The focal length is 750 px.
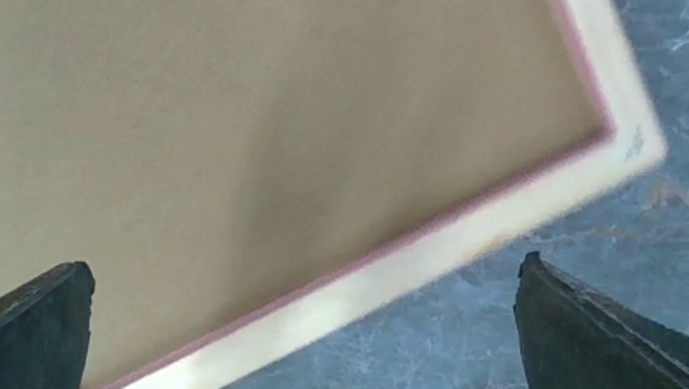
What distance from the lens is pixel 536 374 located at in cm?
13.7

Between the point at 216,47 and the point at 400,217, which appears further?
the point at 400,217

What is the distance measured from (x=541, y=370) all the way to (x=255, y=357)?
14.3 cm

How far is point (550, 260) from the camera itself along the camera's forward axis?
10.81 inches

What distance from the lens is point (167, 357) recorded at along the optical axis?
0.827 feet

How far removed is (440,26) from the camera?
0.26m

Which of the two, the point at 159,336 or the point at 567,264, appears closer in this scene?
the point at 159,336

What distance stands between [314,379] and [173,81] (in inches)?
4.50

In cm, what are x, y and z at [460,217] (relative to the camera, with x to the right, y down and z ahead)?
(4.1, 0.8, 26.5)

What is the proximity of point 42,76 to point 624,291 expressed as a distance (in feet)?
0.72

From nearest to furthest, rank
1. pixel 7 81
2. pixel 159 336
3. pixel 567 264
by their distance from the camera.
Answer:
pixel 7 81, pixel 159 336, pixel 567 264

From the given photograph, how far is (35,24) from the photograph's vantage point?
0.23 metres

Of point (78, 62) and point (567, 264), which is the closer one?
point (78, 62)

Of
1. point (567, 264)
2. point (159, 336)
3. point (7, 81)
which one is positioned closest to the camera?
point (7, 81)

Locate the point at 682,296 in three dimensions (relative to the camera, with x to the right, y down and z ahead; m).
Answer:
(0.128, 0.039, 0.287)

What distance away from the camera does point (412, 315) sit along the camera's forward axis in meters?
0.27

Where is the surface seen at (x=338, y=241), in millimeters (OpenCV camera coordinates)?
(-2, 16, 258)

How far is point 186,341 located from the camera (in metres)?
0.25

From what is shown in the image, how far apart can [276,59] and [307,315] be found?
0.09 m

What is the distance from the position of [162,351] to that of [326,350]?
0.187 feet

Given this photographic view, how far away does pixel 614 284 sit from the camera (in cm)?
28.1

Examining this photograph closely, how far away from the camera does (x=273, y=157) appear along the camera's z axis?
0.25 metres

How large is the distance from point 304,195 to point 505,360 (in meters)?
0.10
